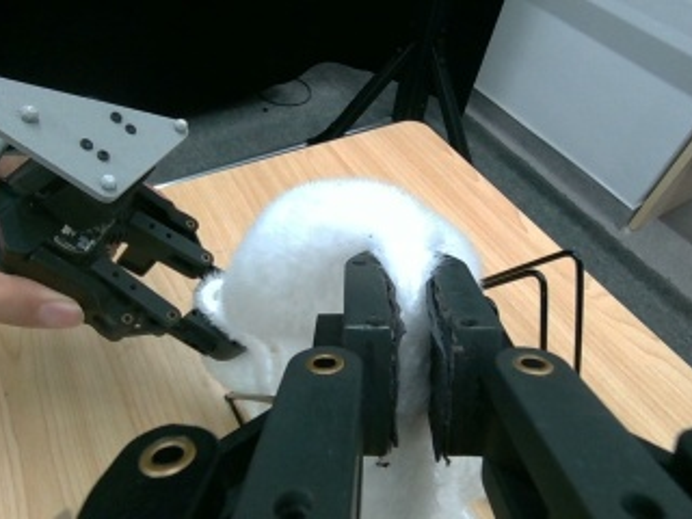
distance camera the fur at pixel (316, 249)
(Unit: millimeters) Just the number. 147
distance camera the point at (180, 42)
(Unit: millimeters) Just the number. 1342
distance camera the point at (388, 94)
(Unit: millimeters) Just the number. 1823
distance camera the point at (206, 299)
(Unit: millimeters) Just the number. 271
